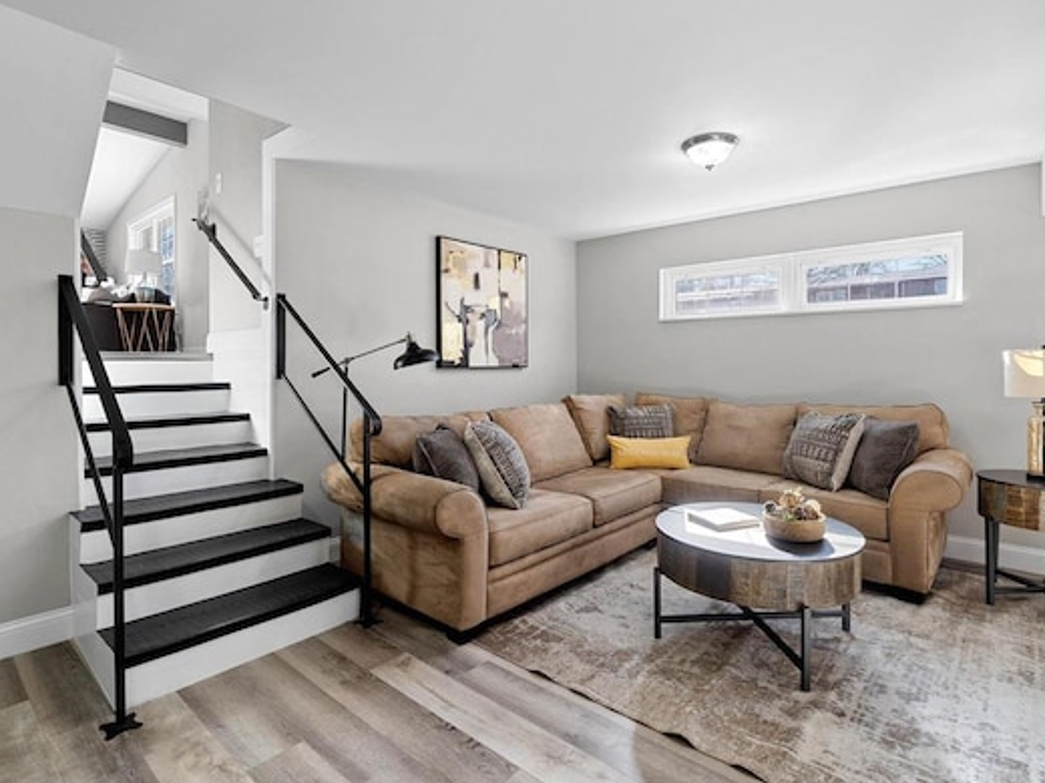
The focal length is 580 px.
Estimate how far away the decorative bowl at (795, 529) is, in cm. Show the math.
Edge pixels: (762, 525), (826, 527)
Physical size ≈ 26.9 cm
Apparent size = sqrt((826 - 762)^2 + (527 - 525)^2) = 64 px
Depth = focal length * physical size / apparent size = 580 * 26.9 / 64 = 243.8 cm
